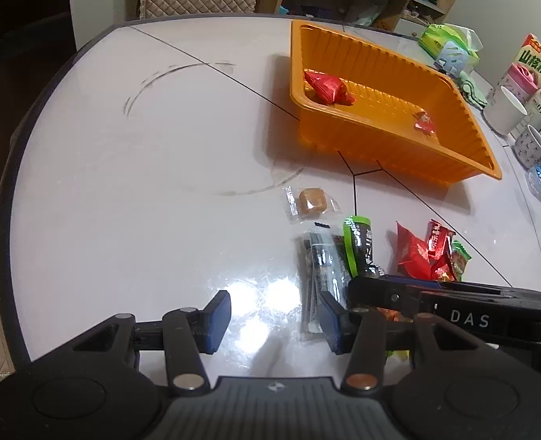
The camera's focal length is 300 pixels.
I'd like the distance from the camera to the spot at pixel column 117, row 217. [mm] 223 mm.
distance camera the spot at pixel column 255, row 46
[mm] 397 mm.
Which one's further back, the spot at pixel column 229, row 275 or the spot at pixel column 408, row 181? The spot at pixel column 408, row 181.
Give the depth of the spot at pixel column 158, row 371 relative to the camera. [mm] 174 mm.
Is the spot at pixel column 166, row 36 more remote from the camera than the spot at pixel column 29, row 279? True or false? True.
Can you estimate how far the spot at pixel column 229, row 275 is from the spot at pixel column 166, row 36, in mm? 381 mm.
